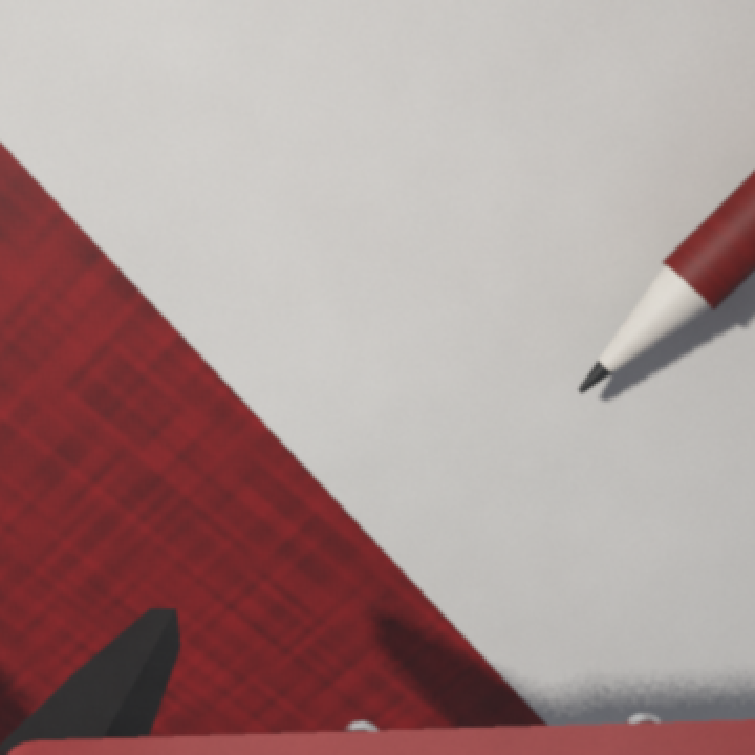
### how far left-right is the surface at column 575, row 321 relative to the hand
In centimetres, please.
2.4 cm right, more or less.

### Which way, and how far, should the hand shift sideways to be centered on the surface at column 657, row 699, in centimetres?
Close to 5.1 cm right.

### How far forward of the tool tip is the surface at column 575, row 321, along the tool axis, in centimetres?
About 4.1 cm along the axis.

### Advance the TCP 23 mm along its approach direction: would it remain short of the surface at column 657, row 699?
yes

